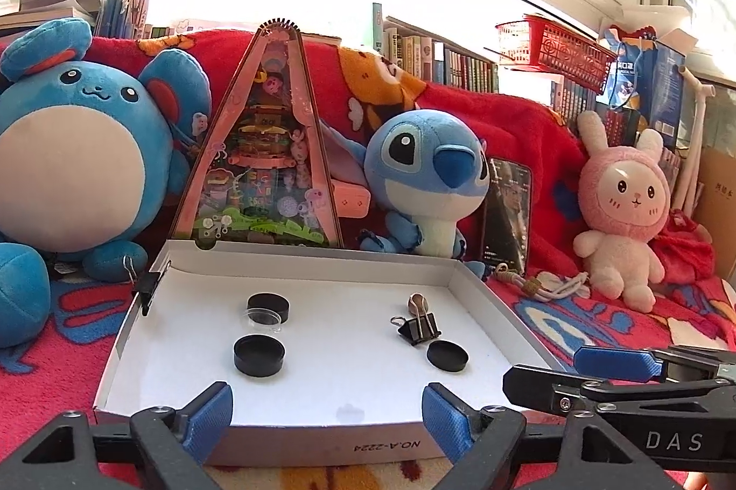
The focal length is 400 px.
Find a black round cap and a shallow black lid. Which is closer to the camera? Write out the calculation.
Black round cap: pixel (258, 355), depth ≈ 26.2 cm
Shallow black lid: pixel (447, 355), depth ≈ 31.0 cm
Comparison: 26.2 < 31.0
Answer: black round cap
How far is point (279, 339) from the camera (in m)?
0.299
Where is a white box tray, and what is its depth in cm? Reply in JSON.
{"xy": [472, 281], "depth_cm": 39.1}
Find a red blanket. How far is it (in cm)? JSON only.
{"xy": [9, 383], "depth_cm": 19.2}
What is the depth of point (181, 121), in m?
0.339
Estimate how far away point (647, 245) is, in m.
0.502
